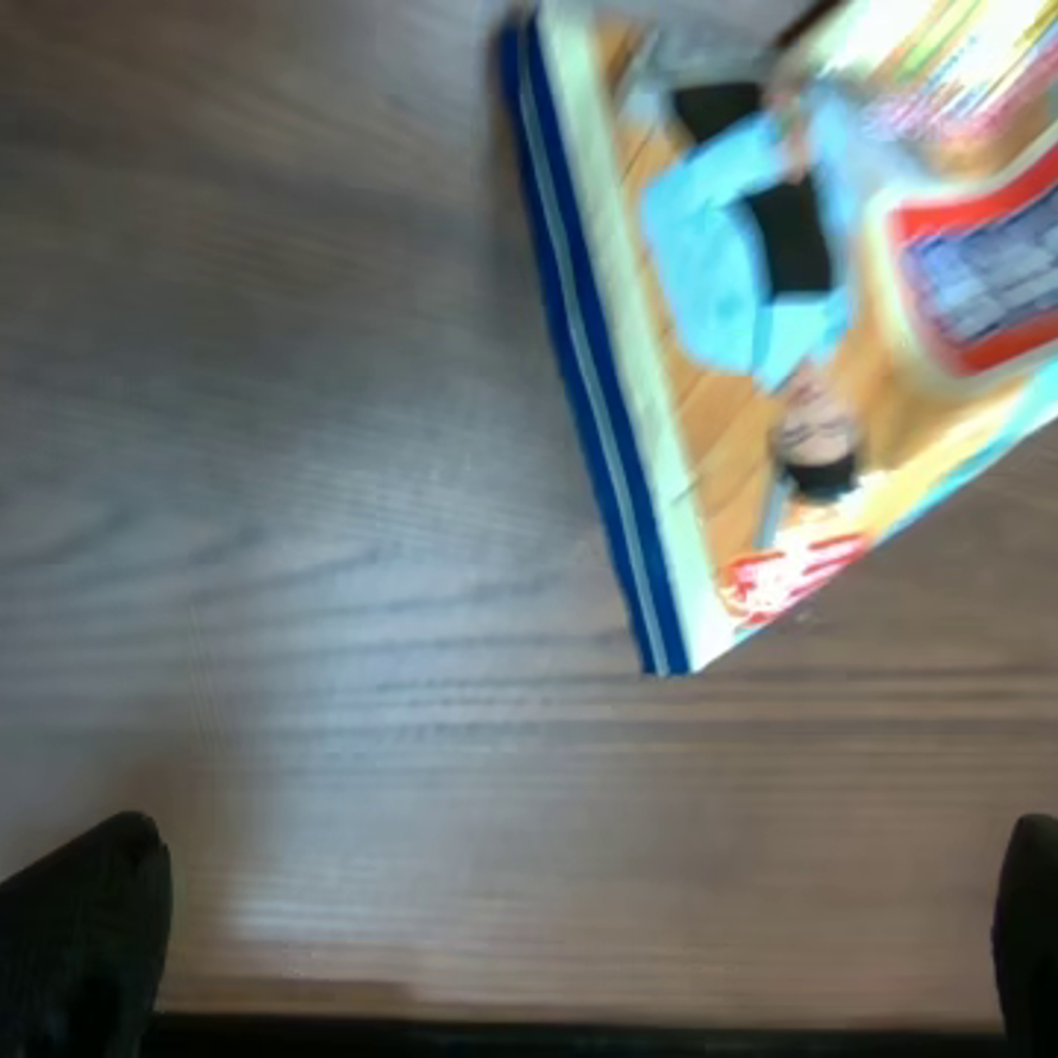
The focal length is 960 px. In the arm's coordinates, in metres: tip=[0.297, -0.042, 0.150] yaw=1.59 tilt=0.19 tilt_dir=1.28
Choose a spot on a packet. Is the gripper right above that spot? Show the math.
Packet: pixel (889, 224)
Going straight down, the gripper lands at: (446, 348)
Gap right in the picture ≈ 0.087 m
Gap up in the picture ≈ 0.036 m
Picture right, in the arm's axes = (cos(yaw), sin(yaw)) = (cos(1.59), sin(1.59)) = (-0.019, 1.000)
Picture up, in the arm's axes = (-sin(yaw), cos(yaw)) = (-1.000, -0.019)
Move = gap right · picture right + gap up · picture up = 0.087 · (-0.019, 1.000) + 0.036 · (-1.000, -0.019) = (-0.038, 0.086) m
New position = tip + move = (0.297, -0.042) + (-0.038, 0.086) = (0.259, 0.044) m
Distance to move = √((-0.038)² + 0.086²) = 0.094 m
Lined up (within 0.02 m)? 0.094 ≥ 0.02, so no
